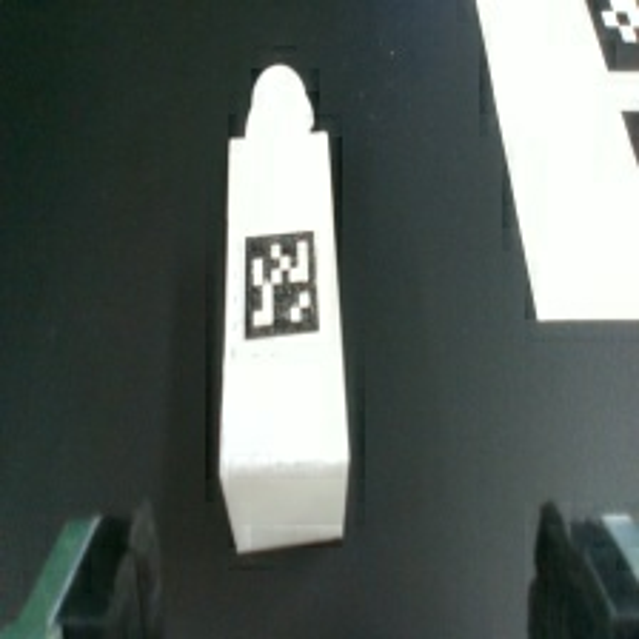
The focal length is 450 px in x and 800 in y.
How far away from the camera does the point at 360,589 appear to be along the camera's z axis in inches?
4.90

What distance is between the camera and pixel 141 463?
0.447 ft

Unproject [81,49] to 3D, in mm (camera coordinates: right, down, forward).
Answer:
(-107, -66, 199)

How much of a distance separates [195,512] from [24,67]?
0.480 ft

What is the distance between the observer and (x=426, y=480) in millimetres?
135

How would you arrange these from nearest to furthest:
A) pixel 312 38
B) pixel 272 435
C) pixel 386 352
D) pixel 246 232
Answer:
pixel 272 435 → pixel 246 232 → pixel 386 352 → pixel 312 38

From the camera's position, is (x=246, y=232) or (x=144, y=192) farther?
(x=144, y=192)

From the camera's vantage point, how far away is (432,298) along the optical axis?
157 mm

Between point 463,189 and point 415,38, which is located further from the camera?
point 415,38

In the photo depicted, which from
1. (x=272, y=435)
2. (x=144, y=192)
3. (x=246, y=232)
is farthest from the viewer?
(x=144, y=192)

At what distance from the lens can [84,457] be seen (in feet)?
0.449

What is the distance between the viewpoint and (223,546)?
0.128 metres

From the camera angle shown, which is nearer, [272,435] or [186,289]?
[272,435]

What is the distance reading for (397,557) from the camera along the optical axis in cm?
12.7

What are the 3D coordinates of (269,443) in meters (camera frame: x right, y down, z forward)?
(-0.013, 0.017, 0.106)

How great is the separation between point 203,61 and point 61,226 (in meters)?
0.070

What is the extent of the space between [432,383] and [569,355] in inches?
1.82

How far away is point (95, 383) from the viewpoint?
0.476 ft

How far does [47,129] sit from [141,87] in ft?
0.124

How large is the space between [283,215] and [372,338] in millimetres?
41

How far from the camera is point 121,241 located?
0.164m

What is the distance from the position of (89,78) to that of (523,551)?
0.194 metres

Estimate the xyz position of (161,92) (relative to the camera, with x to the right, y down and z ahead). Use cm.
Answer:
(-6.9, -5.3, 19.0)
